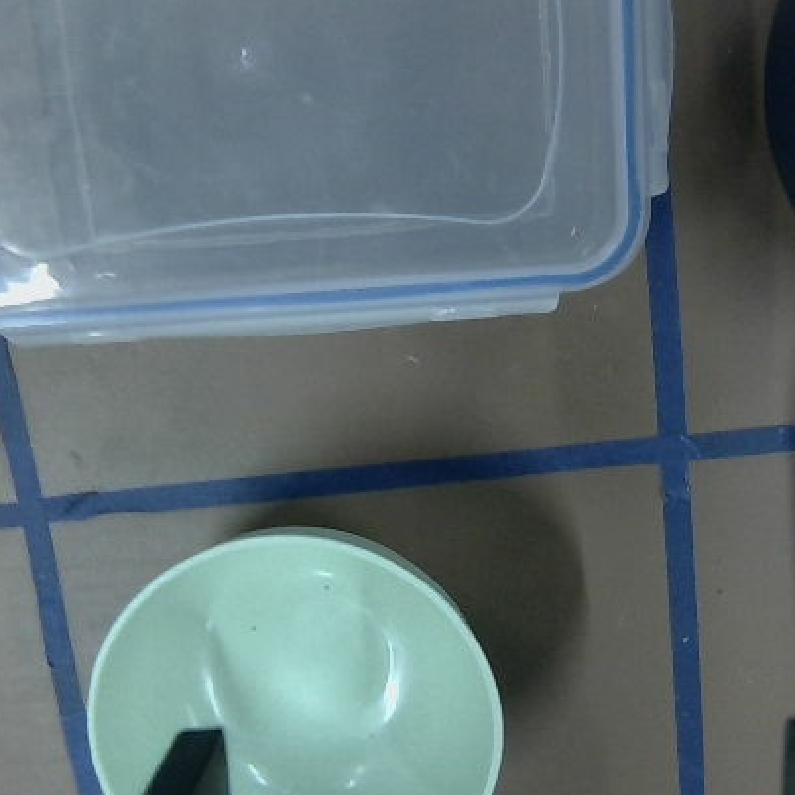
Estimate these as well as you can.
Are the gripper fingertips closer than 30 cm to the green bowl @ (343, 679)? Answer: yes
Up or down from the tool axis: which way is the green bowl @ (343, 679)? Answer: down
